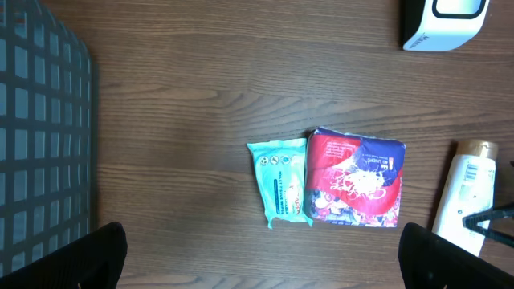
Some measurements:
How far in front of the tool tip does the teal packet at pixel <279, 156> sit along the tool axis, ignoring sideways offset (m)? Estimated 0.261 m.
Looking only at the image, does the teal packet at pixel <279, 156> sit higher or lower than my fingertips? In the image, the teal packet at pixel <279, 156> appears higher than the fingertips.
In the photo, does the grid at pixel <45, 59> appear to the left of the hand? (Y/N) Y
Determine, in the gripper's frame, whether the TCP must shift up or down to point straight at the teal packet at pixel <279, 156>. Move down.
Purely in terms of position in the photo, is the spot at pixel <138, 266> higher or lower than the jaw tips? The spot at pixel <138, 266> is lower in the photo.
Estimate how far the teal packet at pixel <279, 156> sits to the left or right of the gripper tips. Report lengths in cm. 3.0 cm to the right, more or less.
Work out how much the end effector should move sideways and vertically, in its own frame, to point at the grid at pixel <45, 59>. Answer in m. Move the gripper 0.213 m to the left and 0.036 m up.
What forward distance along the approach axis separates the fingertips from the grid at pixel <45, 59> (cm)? I'd say 19.9 cm.
